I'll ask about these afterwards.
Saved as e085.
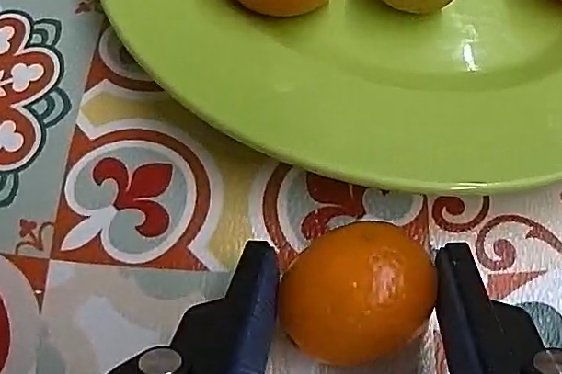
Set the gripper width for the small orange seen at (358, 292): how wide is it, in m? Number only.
0.034
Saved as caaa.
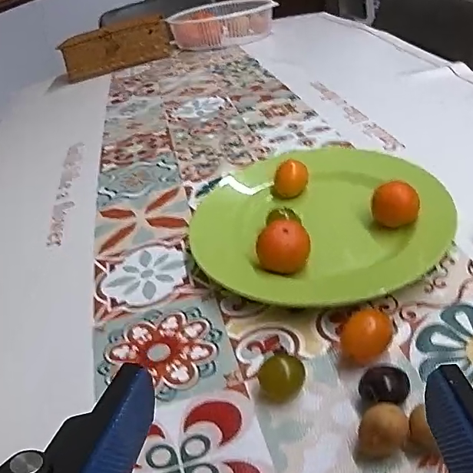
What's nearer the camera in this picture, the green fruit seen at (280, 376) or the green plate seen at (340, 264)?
green fruit
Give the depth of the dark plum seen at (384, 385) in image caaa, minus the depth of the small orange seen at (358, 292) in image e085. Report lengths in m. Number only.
0.138
